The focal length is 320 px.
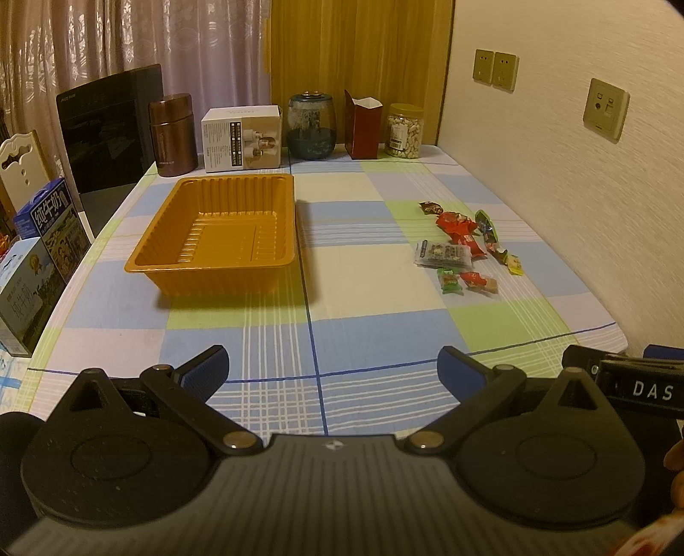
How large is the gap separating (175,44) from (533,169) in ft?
5.396

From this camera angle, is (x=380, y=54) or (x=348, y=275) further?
(x=380, y=54)

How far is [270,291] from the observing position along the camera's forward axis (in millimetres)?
402

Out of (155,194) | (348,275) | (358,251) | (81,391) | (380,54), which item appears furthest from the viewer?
(380,54)

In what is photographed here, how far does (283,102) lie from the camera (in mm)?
761

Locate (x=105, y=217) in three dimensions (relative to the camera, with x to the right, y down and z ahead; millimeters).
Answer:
(-810, -192, 911)

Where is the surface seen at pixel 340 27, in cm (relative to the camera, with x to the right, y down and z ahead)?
(1.8, -63.2, 65.0)

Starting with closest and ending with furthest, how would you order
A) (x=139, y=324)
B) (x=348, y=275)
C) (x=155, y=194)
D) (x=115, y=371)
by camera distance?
(x=115, y=371)
(x=139, y=324)
(x=348, y=275)
(x=155, y=194)

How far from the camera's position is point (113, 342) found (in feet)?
1.027

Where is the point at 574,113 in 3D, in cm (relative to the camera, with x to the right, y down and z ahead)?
(42.3, -27.6, 38.8)

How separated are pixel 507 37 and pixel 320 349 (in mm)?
743

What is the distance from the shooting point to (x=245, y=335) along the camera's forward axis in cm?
34.6

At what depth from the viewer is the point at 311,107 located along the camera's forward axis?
68.1 centimetres

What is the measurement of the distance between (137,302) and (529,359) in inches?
19.84

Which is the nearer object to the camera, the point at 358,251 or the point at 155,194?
the point at 358,251

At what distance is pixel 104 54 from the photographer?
3.375 feet

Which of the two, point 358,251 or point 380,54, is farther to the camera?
point 380,54

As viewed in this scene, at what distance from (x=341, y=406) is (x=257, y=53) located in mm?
1606

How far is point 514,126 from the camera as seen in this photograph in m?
0.563

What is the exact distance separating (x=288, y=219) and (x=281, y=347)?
178 mm

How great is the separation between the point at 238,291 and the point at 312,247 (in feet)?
0.466

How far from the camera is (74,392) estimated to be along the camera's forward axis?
0.064 meters

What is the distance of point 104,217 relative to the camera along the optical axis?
910mm
